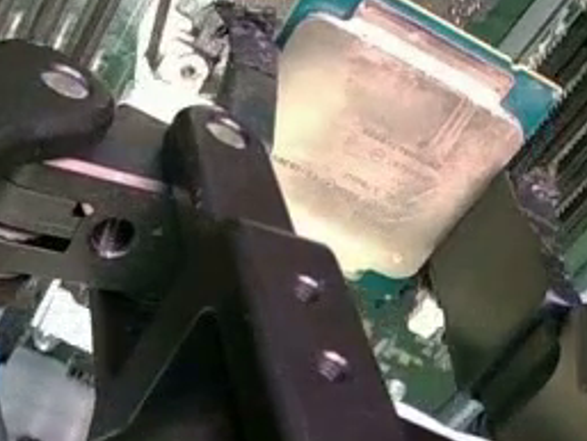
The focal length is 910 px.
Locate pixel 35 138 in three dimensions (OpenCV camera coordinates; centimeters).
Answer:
(-2.7, -0.9, 9.6)

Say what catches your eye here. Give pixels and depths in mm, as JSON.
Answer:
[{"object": "cpu", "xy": [380, 117], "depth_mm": 146}]

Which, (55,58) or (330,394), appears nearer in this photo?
(330,394)

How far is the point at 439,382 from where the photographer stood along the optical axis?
264 millimetres

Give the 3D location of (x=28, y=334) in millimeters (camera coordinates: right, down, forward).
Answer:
(-76, 33, 261)

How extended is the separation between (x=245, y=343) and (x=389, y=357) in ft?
0.60

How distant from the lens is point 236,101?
12.5 centimetres

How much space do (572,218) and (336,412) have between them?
16.7 cm

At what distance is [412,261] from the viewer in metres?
0.16

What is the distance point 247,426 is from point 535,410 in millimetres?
54

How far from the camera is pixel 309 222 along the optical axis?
0.517 ft

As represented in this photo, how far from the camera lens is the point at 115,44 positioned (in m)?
0.20

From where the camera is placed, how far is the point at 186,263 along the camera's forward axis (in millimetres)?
97

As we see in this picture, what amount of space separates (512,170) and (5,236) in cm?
8.6

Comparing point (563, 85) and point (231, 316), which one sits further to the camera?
point (563, 85)

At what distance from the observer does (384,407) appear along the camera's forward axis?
0.08 meters

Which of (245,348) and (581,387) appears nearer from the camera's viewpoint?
(245,348)

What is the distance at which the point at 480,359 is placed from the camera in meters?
0.14
